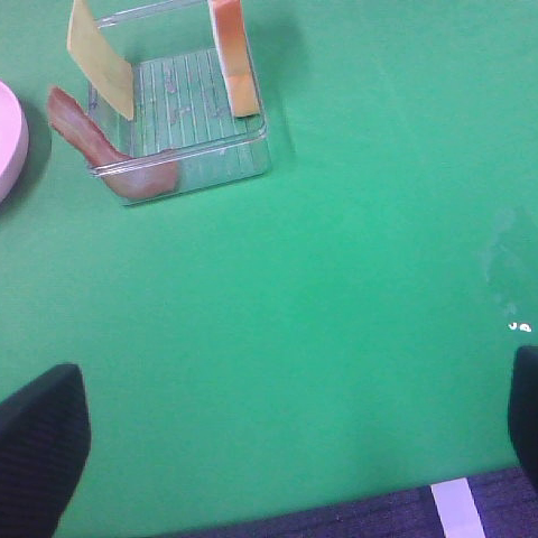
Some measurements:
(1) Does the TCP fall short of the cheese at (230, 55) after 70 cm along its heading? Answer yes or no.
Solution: no
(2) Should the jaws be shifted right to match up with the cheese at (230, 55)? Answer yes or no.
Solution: no
